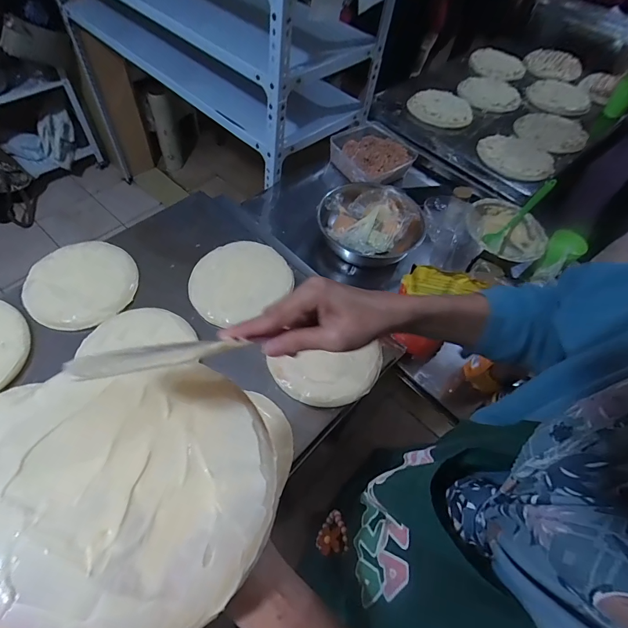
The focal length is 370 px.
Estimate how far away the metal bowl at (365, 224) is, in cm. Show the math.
Opposite edges: (317, 223), (425, 223)
Physical span ~ 26.7 cm
Apparent span = 425 - 317 = 108 px
Depth = focal length * physical span / apparent span = 370 * 26.7 / 108 = 91.5 cm
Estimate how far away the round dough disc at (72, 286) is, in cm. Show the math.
Opposite edges: (22, 286), (138, 286)
Physical span ~ 22.1 cm
Apparent span = 138 - 22 = 116 px
Depth = focal length * physical span / apparent span = 370 * 22.1 / 116 = 70.5 cm
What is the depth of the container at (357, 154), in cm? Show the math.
Opposite edges: (330, 153), (417, 153)
Physical span ~ 25.6 cm
Apparent span = 417 - 330 = 87 px
Depth = focal length * physical span / apparent span = 370 * 25.6 / 87 = 108.9 cm
